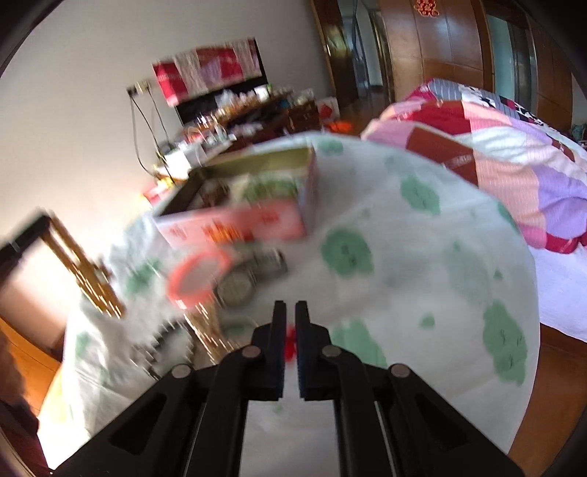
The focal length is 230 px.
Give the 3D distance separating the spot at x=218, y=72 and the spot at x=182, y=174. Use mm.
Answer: About 854 mm, straight-line.
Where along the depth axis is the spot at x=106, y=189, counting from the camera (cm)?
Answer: It's 105.4 cm away.
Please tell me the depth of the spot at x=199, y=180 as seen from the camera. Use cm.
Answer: Approximately 34.6 cm.
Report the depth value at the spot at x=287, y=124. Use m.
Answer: Looks like 1.571 m.
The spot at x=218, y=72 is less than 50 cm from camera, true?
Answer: Nope.
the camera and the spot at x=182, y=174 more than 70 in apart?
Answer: Nope.
